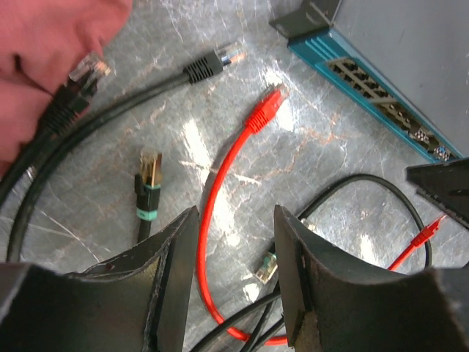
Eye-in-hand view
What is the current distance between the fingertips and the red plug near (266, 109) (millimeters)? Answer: 88
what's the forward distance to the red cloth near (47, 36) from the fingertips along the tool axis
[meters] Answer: 0.040
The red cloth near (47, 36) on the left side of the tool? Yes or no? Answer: Yes.
